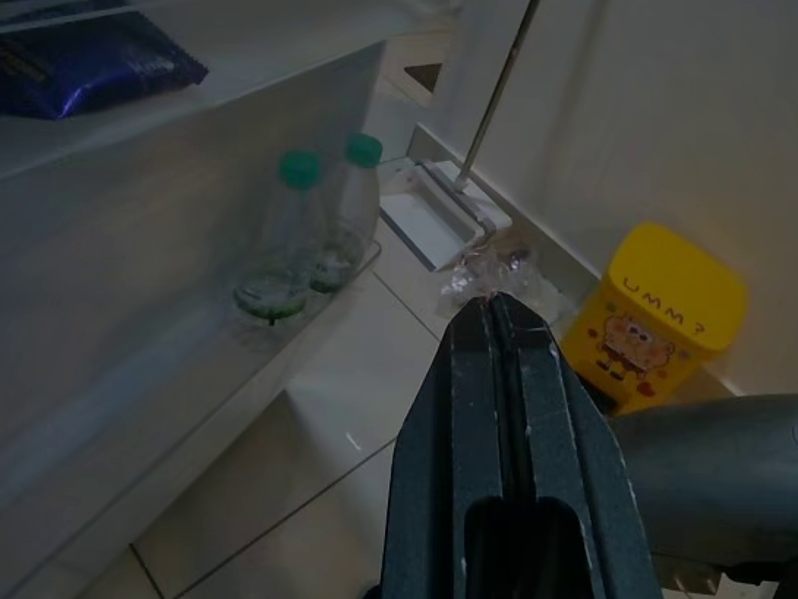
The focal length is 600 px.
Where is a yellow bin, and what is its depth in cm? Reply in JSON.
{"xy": [653, 322], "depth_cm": 84.2}
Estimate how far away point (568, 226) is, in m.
1.032
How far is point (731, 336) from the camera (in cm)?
84.5
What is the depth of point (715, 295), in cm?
88.3
